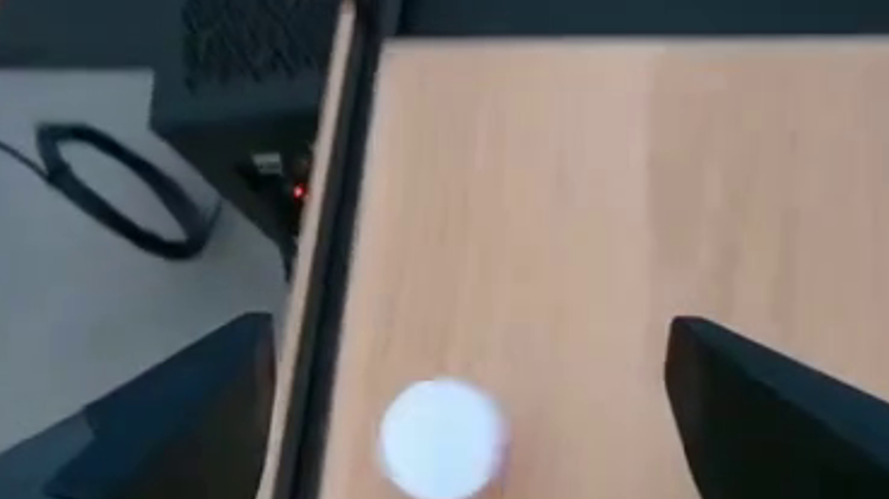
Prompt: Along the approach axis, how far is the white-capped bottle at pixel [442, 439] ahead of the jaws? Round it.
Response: It's 5 cm.

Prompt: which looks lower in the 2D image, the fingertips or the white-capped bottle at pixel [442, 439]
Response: In the 2D image, the white-capped bottle at pixel [442, 439] appears lower than the fingertips.

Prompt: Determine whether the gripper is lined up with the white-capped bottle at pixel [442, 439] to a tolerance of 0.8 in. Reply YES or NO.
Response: NO.

